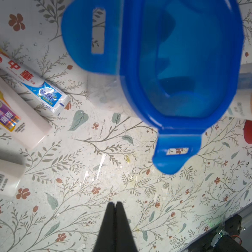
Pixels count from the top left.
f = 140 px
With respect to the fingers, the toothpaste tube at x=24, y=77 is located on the left.
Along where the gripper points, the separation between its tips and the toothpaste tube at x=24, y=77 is 10.4 cm.
